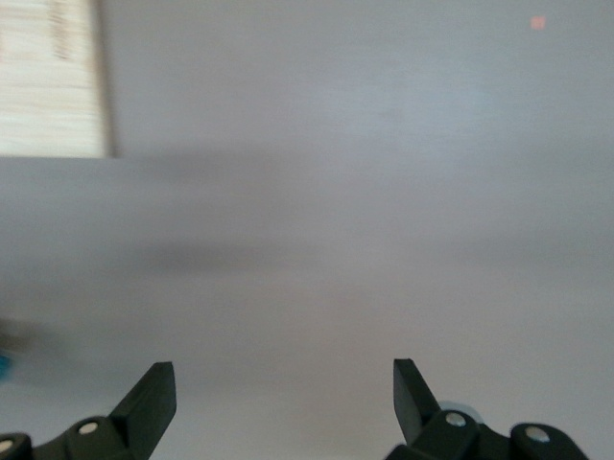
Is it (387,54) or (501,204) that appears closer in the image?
(387,54)

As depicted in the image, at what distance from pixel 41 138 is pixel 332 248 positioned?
0.302 m

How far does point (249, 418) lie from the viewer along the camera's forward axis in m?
0.444

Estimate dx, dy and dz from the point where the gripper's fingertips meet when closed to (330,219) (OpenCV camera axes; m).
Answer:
(0.033, -0.072, 0.226)

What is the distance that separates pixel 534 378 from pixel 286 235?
0.350 metres

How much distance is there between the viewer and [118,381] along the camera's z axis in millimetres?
426

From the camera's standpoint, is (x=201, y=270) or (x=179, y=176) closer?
(x=179, y=176)

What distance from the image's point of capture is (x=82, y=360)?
1.369 feet

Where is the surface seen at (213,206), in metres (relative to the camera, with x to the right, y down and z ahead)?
(-0.098, -0.026, 0.381)

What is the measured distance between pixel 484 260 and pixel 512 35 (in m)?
0.226

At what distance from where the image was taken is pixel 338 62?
353 mm

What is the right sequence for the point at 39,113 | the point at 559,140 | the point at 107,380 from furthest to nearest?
the point at 107,380, the point at 559,140, the point at 39,113

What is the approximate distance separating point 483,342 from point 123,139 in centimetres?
45.0

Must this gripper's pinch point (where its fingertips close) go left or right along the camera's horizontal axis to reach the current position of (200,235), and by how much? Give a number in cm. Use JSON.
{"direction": "left", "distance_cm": 10.2}

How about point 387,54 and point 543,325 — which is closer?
point 387,54

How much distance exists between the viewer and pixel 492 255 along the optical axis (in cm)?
40.7

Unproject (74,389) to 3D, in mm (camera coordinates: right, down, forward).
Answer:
(-272, 183, 425)

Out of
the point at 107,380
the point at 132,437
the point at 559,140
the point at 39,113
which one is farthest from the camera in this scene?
the point at 107,380

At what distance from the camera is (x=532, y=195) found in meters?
0.392

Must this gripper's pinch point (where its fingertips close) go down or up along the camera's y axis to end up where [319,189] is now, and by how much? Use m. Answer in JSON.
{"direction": "up", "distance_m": 0.103}

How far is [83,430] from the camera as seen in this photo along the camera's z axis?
4.02 inches

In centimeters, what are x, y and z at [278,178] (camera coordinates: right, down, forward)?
(-3.1, -5.4, 37.7)

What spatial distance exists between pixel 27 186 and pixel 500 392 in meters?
0.576

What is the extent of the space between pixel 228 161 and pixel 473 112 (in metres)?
0.249

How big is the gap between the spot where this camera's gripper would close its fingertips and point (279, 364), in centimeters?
28.2

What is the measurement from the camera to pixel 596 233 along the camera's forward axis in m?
0.405

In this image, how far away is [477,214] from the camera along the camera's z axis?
395 mm
